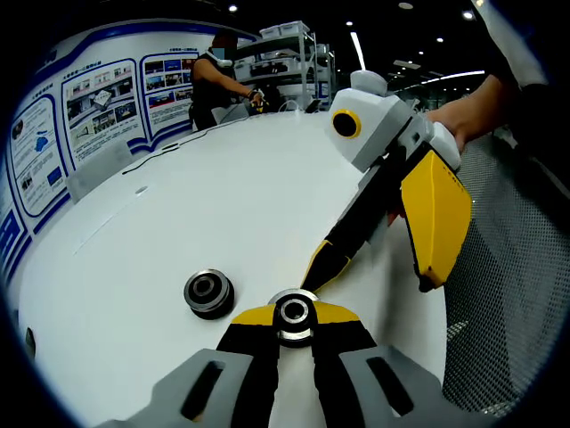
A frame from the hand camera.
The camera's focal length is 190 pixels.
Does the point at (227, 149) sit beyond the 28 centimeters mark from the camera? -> Yes
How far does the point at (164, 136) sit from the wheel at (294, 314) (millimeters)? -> Approximately 2525 millimeters
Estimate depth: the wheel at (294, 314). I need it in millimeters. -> Approximately 121 millimeters
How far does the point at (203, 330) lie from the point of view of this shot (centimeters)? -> Approximately 12.3 centimeters
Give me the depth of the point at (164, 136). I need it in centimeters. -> Approximately 179.7 centimeters
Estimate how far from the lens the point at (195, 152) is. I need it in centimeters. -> Approximately 58.8 centimeters
